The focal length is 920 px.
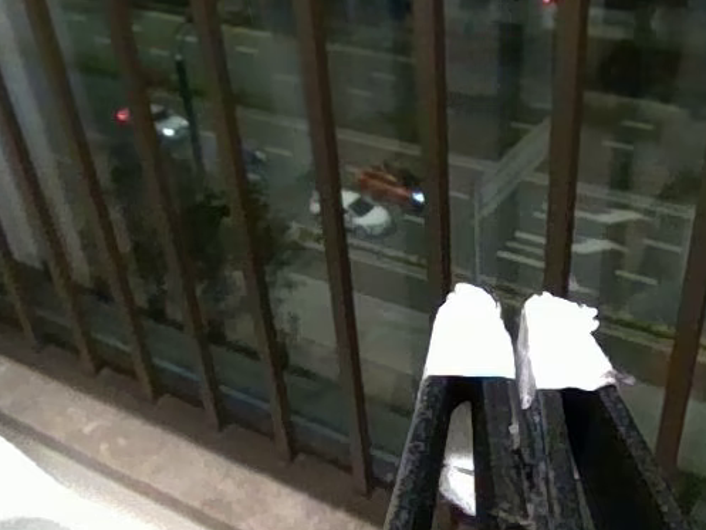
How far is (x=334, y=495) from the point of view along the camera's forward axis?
1.188m

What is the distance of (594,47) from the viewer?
0.705 metres

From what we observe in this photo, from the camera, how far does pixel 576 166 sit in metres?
0.761

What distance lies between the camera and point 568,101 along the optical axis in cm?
73.0

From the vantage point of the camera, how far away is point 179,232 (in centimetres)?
117.5

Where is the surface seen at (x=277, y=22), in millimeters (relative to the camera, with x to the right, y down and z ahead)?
(-67, -222, 882)

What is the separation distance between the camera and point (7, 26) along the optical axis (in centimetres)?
112.2

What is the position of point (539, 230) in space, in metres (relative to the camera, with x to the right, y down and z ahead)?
(0.169, -0.030, 0.831)

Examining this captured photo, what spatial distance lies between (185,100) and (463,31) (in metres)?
0.371

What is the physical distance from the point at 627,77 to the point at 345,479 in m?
0.691

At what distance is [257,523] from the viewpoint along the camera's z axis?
1193 millimetres

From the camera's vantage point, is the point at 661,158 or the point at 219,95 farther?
the point at 219,95

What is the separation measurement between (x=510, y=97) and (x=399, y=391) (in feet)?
1.420

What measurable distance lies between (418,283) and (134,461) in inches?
22.80

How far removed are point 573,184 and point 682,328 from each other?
15.6cm

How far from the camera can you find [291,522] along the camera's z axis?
1.176 metres

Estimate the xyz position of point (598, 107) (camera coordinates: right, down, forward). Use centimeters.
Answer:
(19.5, -12.4, 73.0)

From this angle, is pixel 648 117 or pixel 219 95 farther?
pixel 219 95

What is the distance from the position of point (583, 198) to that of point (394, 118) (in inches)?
7.64

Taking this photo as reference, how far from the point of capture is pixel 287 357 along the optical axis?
3.928 feet
